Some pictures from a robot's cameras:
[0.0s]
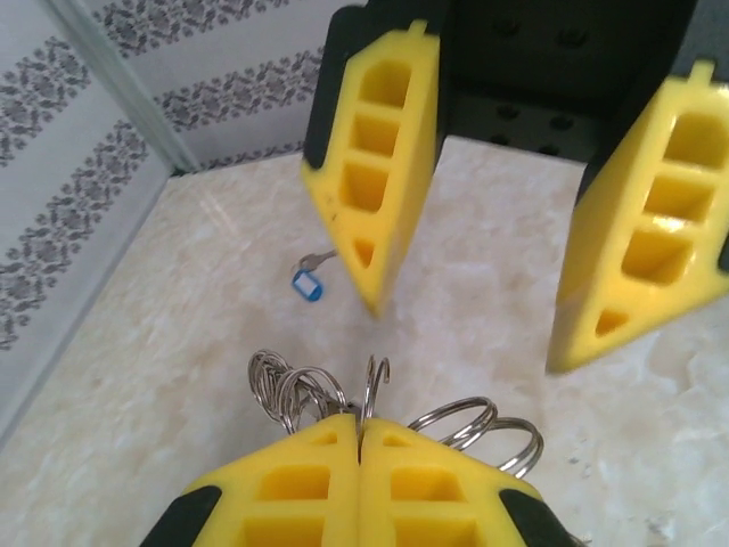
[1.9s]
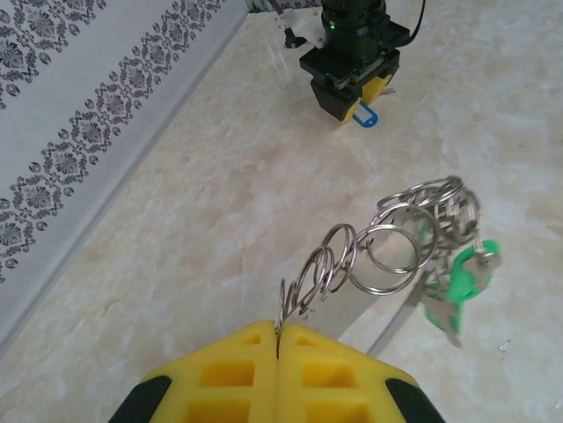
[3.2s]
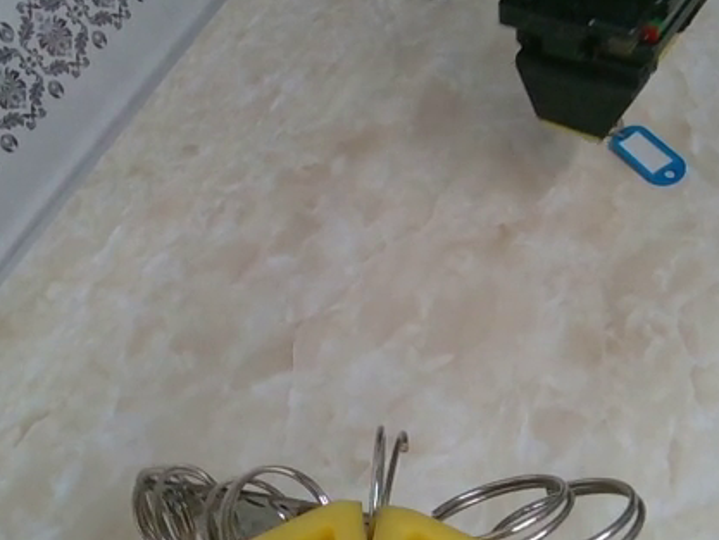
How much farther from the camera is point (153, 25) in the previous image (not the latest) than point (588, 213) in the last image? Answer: 7.6 in
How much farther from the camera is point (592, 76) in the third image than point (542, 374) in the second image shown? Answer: 2.5 in
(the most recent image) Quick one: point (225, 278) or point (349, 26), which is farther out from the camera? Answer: Point (349, 26)
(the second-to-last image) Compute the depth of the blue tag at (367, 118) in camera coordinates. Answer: About 16.9 in
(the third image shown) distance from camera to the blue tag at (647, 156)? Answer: About 15.0 in
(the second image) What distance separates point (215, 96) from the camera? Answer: About 22.7 in
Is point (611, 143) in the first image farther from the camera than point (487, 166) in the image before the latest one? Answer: No
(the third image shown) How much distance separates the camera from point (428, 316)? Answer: About 14.5 in
